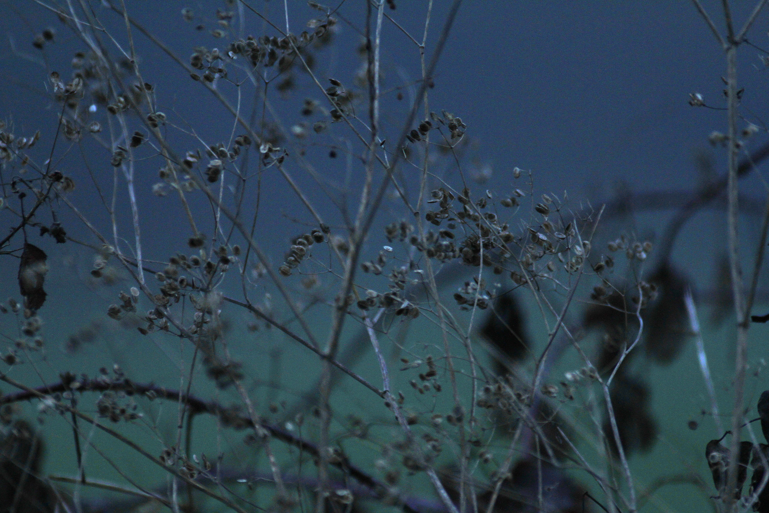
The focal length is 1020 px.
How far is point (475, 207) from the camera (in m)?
0.53
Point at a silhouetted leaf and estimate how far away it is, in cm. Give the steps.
Pixel: (32, 275)
Opposite edges: (30, 244), (34, 310)
Size in pixels = √((34 - 30)² + (310 - 244)²) = 66 px
True size ≈ 3.7 cm
Depth = focal length · true size / size in pixels = 1020 · 3.7 / 66 = 57.2 cm
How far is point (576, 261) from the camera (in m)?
0.54
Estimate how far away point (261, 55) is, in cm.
53.3
